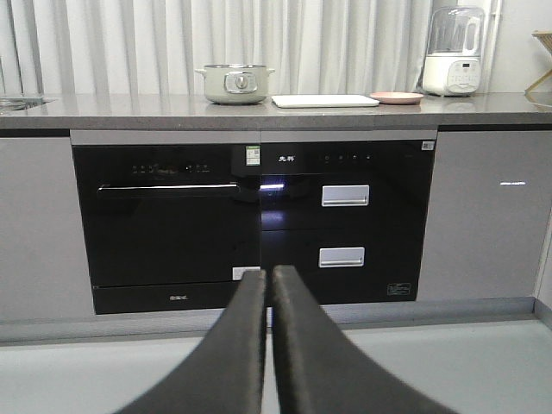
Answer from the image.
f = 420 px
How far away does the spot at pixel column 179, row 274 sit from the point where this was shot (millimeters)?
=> 1521
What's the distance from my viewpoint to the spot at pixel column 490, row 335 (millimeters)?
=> 1617
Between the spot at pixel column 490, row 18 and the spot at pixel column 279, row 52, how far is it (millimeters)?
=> 952
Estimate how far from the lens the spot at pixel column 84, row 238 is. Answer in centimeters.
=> 144.1
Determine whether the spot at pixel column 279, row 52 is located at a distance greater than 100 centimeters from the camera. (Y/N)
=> Y.
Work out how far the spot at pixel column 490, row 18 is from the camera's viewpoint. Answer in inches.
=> 75.7
